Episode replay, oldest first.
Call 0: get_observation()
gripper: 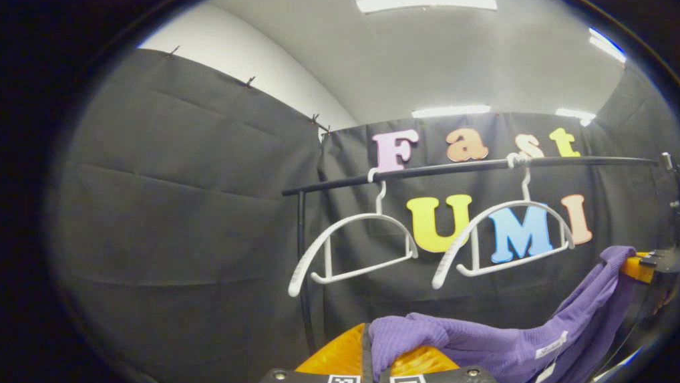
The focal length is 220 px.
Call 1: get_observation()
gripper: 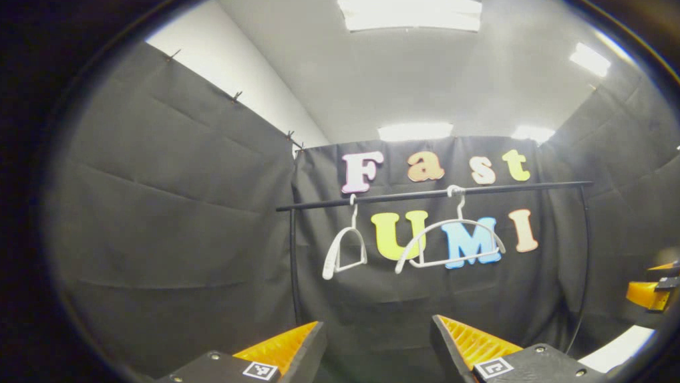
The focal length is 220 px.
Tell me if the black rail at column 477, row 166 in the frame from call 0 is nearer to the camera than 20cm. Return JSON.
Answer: {"value": false}
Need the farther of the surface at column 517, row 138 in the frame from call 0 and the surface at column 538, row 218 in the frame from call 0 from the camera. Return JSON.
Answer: {"value": "surface at column 517, row 138 in the frame from call 0"}
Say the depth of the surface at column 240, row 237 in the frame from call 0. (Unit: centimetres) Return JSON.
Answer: {"value_cm": 84.0}
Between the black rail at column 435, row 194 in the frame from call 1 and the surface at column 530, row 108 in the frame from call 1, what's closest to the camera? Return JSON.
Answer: {"value": "black rail at column 435, row 194 in the frame from call 1"}
